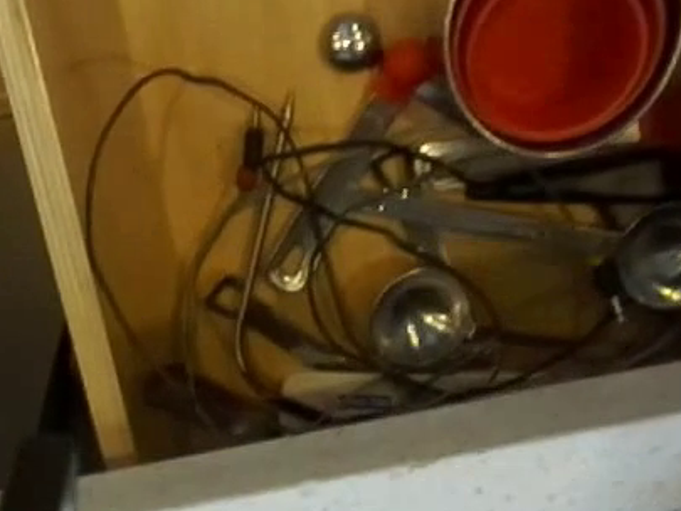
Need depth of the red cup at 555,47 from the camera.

46.8 cm

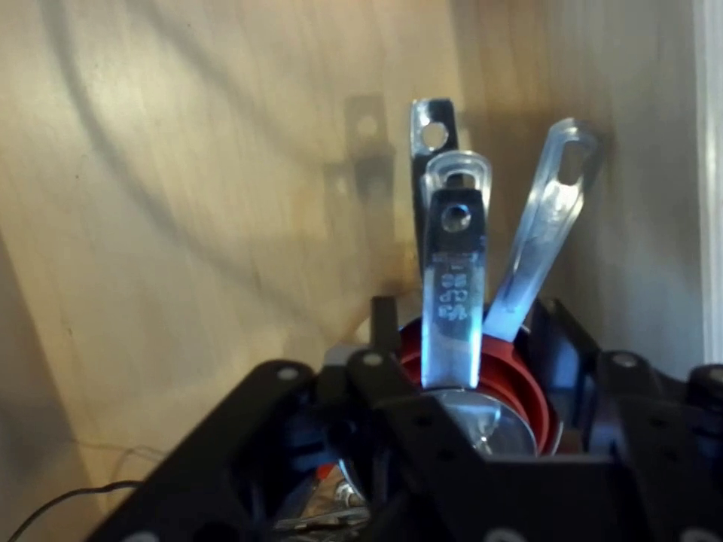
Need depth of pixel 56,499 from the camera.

24.4 cm

